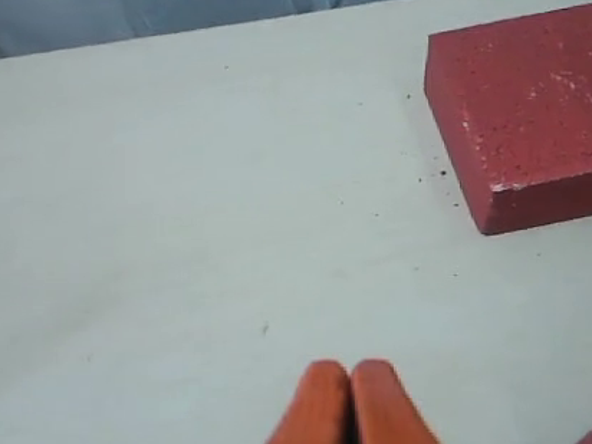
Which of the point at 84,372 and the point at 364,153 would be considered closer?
the point at 84,372

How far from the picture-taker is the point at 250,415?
14.28 inches

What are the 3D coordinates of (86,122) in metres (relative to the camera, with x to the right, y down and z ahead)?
(-0.135, -0.064, 0.470)

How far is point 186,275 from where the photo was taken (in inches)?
16.03

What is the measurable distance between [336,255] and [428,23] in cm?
19.5

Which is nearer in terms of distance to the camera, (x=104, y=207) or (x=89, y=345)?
(x=89, y=345)

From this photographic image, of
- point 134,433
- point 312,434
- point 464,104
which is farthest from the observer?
point 464,104

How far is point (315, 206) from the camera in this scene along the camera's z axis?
425 millimetres

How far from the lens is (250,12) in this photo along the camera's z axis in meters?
0.551

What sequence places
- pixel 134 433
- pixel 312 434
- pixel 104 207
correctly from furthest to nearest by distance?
1. pixel 104 207
2. pixel 134 433
3. pixel 312 434

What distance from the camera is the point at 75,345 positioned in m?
0.390

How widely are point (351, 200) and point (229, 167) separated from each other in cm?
8.0

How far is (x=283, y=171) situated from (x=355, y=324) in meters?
0.111

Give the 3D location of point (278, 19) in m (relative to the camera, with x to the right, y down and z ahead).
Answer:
(-0.012, -0.144, 0.508)

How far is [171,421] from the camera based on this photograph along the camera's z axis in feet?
1.196

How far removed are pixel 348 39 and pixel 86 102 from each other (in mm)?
181

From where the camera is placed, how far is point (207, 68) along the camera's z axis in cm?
48.8

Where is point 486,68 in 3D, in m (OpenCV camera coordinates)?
(0.111, -0.089, 0.406)

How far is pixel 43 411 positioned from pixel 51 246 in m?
0.098

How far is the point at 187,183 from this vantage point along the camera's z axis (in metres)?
0.440

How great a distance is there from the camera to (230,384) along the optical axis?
0.372 m

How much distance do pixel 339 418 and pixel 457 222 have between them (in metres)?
0.331
